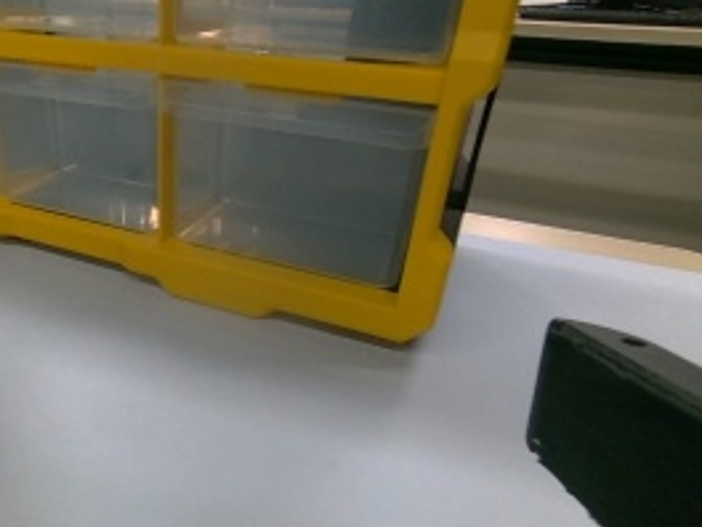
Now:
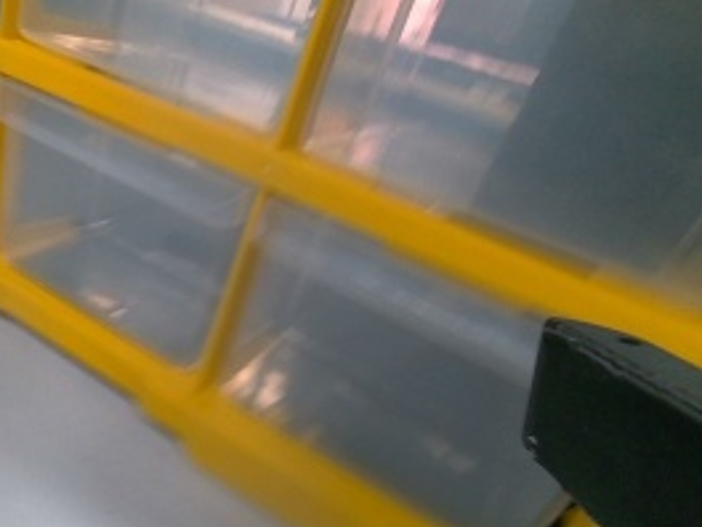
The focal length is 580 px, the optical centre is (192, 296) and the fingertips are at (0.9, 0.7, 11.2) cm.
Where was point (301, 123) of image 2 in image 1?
[172, 25]
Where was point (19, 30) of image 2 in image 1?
out of view
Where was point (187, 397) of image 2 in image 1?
[156, 247]
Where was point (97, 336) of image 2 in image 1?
[85, 228]
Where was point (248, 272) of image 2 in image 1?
[170, 137]
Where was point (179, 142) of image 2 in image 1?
[95, 62]
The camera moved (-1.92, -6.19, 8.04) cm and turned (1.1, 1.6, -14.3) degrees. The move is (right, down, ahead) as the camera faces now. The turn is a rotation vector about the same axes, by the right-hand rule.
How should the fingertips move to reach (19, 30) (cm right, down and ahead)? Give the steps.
Match in image 1: out of view, so can't triangulate
Depth by eye ≈ 21.8 cm
Right of the camera = (x − centre x) × depth / focal length = (19 − 192) × 21.8 / 580 = -6.5 cm
Down from the camera = (y − centre y) × depth / focal length = (30 − 296) × 21.8 / 580 = -10.0 cm
From the fingertips = (right, down, depth) − fingertips = (-6.5, -10.0, 21.8) − (0.9, 0.7, 11.2) = (-7.4, -10.7, 10.6) cm
Between the fingers? no
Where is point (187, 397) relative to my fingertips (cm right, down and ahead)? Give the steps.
Match in image 1: (156, 247)
Lens distortion: small
With the camera's turn undone = (156, 247) rotated by (-1.1, -1.6, 14.3) degrees = (152, 249)
Parallax in y = 249 − 397 = -148 px
Pixels from centre = 249 − 296 = -47 px
Depth = (focal length × move down − pixels from centre × move ahead) / parallax = (580 × (-6.19) − (-47) × 8.04) / (-148) = (-3590.2 − (-377.88)) / (-148) = -3212.32 / (-148) = 21.7 cm
Right of the camera = (x − centre x) × depth / focal length = (187 − 192) × 21.7 / 580 = -0.2 cm
Down from the camera = (y − centre y) × depth / focal length = (397 − 296) × 21.7 / 580 = 3.8 cm
From the fingertips = (right, down, depth) − fingertips = (-0.2, 3.8, 21.7) − (0.9, 0.7, 11.2) = (-1.1, 3.1, 10.5) cm
Between the fingers? no
